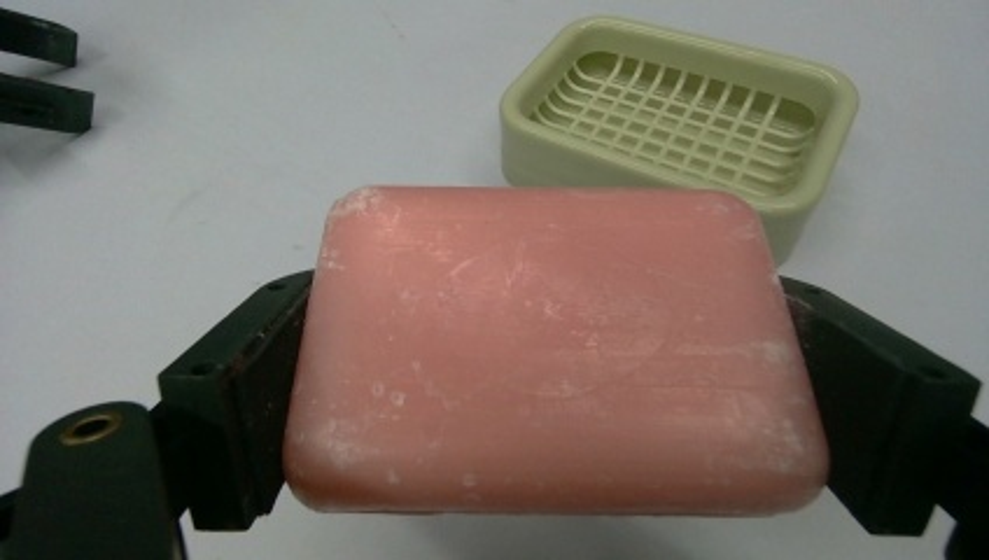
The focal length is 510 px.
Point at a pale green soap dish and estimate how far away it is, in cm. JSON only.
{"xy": [647, 106], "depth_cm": 21.9}
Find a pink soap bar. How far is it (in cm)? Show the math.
Position in the image: (551, 360)
Opposite edges: (303, 347), (799, 353)
Apparent size = √((799 − 303)² + (353 − 347)²) = 496 px
Actual size ≈ 7.2 cm
Depth = focal length × actual size ÷ apparent size = 510 × 7.2 ÷ 496 = 7.4 cm
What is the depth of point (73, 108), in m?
0.27
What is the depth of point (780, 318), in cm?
7.5
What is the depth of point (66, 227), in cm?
24.1
